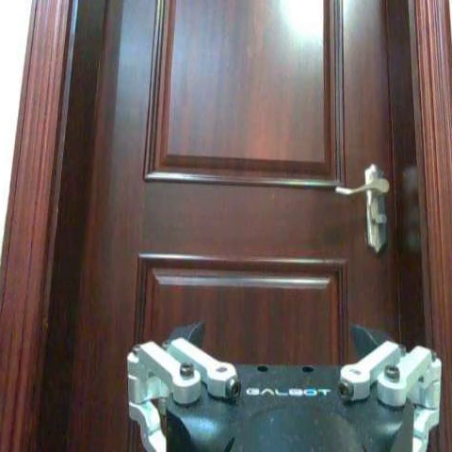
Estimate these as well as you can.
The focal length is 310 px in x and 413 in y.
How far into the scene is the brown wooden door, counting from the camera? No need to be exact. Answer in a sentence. Judging by eye, the brown wooden door is 0.69m from the camera.
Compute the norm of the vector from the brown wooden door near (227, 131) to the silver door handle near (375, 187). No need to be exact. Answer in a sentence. distance from the brown wooden door near (227, 131) to the silver door handle near (375, 187) is roughly 0.34m
